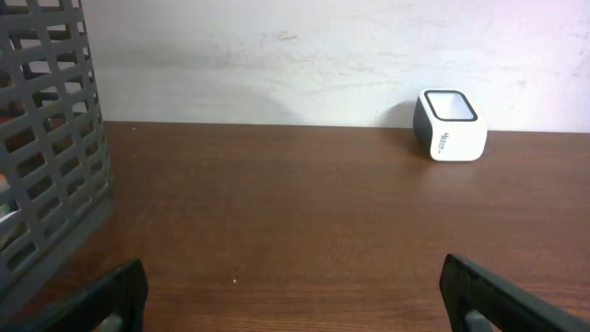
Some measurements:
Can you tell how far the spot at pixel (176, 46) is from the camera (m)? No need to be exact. Approximately 0.56 meters.
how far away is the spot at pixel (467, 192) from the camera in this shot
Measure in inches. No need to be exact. Approximately 17 inches.
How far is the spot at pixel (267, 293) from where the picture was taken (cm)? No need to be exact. Approximately 28 centimeters.
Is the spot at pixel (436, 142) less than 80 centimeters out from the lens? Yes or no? Yes.
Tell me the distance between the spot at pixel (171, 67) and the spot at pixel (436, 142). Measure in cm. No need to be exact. Approximately 51 centimeters.
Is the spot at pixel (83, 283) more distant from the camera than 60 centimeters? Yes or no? No.
